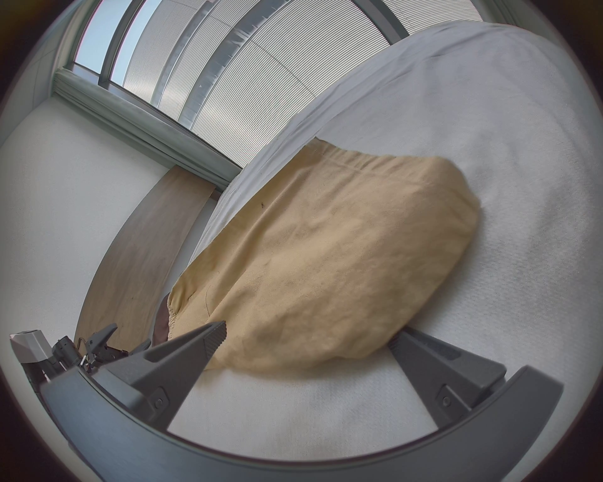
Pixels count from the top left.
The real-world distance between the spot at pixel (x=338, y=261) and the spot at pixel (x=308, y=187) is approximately 13.5 cm.
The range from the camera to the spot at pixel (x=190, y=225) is 95.8 cm.
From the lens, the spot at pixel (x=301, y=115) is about 59.4 cm away.
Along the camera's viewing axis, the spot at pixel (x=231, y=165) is 109.2 cm out.
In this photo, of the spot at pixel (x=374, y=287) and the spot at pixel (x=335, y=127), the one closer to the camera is the spot at pixel (x=374, y=287).
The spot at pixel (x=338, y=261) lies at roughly 8.6 cm from the camera.
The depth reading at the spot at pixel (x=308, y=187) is 19.6 cm.
